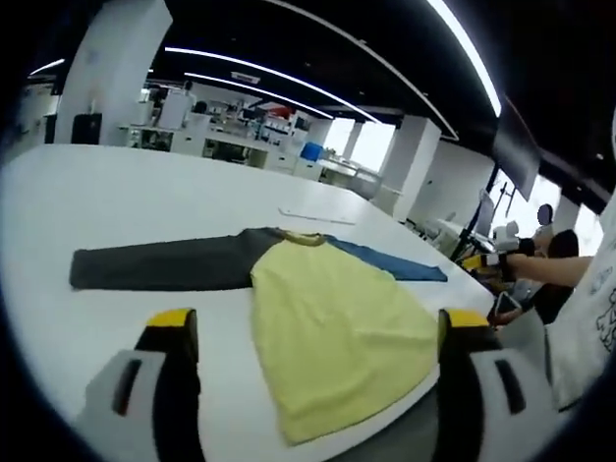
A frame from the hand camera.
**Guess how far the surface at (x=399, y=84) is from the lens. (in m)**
2.946 meters.

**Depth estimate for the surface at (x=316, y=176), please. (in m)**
2.793 meters.

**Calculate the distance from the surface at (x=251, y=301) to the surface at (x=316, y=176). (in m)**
2.658 meters.

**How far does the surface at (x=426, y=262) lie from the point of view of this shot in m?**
0.670 meters.

